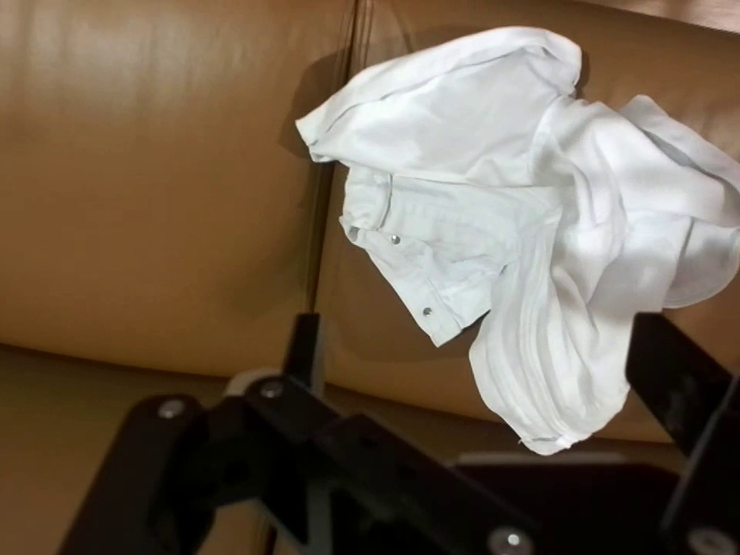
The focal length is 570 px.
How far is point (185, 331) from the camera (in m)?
0.697
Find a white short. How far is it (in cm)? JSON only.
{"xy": [570, 185], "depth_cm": 37.7}
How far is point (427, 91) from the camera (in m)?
0.471
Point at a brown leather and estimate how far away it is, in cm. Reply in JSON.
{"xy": [109, 193], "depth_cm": 59.2}
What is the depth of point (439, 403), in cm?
74.6
